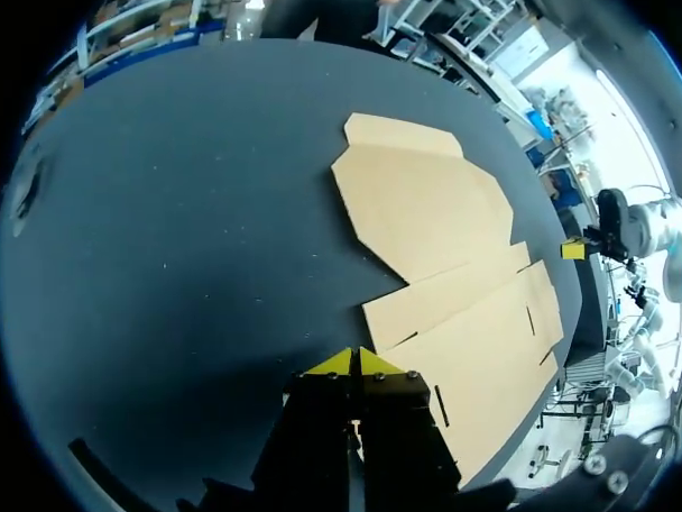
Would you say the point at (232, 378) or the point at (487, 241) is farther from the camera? The point at (487, 241)
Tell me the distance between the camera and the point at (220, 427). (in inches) 3.9 inches
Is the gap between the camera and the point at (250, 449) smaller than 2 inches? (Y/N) N
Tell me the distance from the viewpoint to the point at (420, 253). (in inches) 7.6 inches
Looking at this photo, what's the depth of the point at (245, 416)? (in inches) 4.3 inches
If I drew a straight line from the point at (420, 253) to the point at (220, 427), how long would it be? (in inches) 7.8 inches
